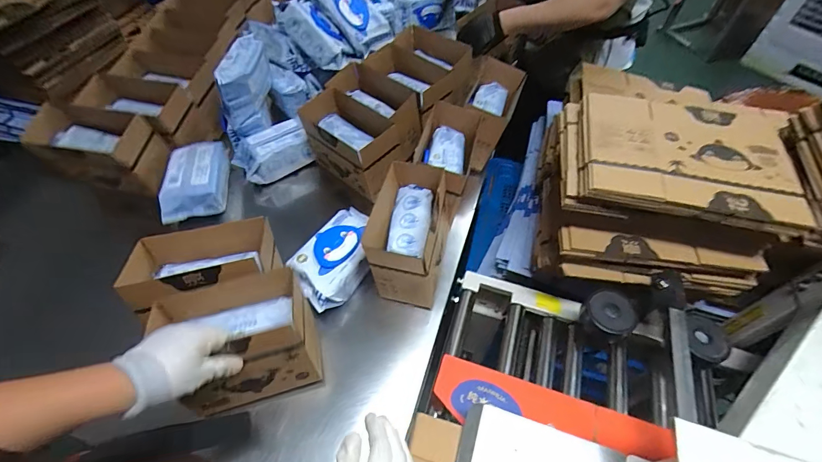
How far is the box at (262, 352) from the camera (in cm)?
55.3
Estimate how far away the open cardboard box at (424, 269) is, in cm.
67.8
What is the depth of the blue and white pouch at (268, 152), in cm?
87.2
